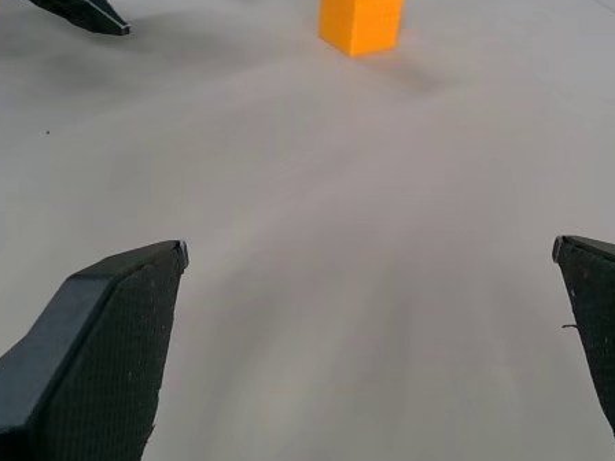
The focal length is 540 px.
Query: Along the viewing direction, how far away is the spot at x=13, y=63?
a. 44.8 cm
b. 24.1 cm
Result: b
Query: Give the depth of the spot at x=103, y=50 relative to the camera.
a. 43.0 cm
b. 25.8 cm
Result: b
Query: the camera and the spot at x=271, y=427 more than 9 cm apart?
a. No
b. Yes
Result: b
Query: Depth of the spot at x=125, y=121 from the viewer?
a. 21.8 cm
b. 5.1 cm
c. 10.5 cm
Result: a
